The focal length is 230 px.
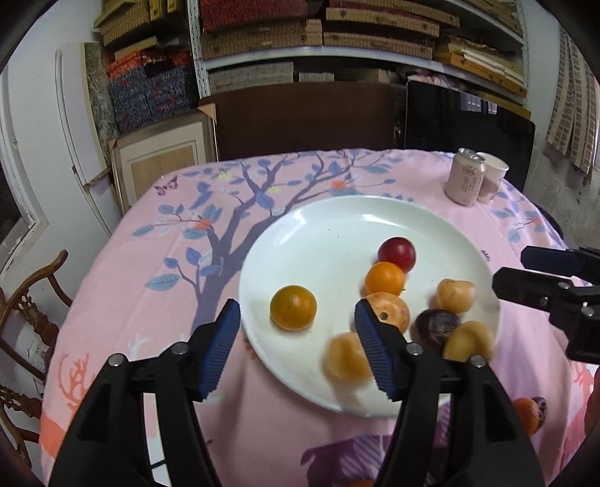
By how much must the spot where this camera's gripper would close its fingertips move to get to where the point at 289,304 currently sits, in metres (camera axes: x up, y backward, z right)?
(-0.008, -0.041, -0.006)

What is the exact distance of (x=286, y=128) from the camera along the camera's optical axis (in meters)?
0.927

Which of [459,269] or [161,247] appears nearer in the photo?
[459,269]

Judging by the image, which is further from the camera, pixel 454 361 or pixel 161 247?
pixel 161 247

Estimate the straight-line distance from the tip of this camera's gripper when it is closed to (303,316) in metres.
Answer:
0.045

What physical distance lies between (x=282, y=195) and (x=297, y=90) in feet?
2.495

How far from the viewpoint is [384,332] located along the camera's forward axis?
0.287ft

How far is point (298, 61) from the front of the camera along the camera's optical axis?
818 mm

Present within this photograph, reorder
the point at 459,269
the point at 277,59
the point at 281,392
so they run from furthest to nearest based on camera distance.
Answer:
the point at 277,59 > the point at 459,269 > the point at 281,392

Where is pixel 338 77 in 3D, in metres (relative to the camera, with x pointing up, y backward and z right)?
(0.809, -0.866, 0.195)

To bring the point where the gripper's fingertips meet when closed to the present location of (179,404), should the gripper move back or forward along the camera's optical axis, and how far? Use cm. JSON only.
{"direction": "back", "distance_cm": 8.2}

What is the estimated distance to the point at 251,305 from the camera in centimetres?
18.3

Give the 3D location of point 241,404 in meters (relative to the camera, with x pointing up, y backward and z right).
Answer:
(-0.124, -0.147, -0.043)

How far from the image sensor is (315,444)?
4.80 inches

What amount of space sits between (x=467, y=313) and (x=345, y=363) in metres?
0.141

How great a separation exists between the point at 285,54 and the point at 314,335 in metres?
1.057

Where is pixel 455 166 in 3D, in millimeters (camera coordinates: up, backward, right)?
(138, -306, 270)

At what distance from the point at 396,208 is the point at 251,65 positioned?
984 millimetres

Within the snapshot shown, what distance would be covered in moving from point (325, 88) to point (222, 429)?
109.8 centimetres

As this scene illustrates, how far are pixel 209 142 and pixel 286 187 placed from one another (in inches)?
29.30

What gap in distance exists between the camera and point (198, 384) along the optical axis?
0.198ft

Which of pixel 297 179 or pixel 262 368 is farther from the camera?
pixel 297 179

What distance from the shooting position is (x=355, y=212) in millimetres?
287

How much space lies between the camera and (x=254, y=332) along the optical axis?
0.160 m

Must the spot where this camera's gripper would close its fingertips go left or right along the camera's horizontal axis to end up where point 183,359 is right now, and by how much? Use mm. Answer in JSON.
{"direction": "left", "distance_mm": 40}

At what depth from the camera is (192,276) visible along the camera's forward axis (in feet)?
0.808

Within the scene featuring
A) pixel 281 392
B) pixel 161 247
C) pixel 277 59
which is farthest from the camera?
pixel 277 59
